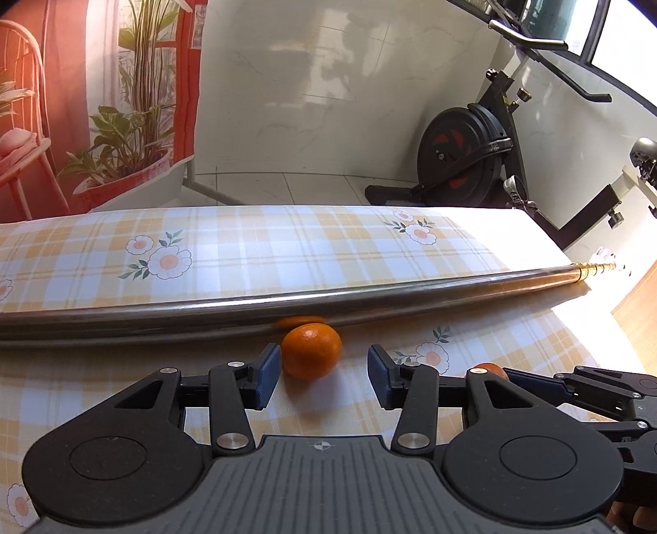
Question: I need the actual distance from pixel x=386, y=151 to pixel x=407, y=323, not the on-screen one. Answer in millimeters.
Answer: approximately 1337 millimeters

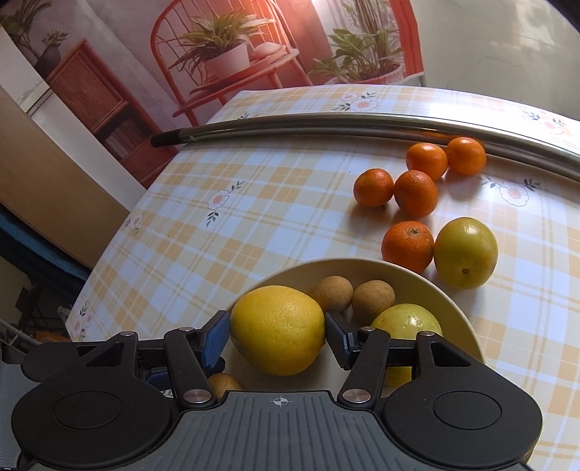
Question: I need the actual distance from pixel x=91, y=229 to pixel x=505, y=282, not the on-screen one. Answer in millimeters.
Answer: approximately 1281 millimeters

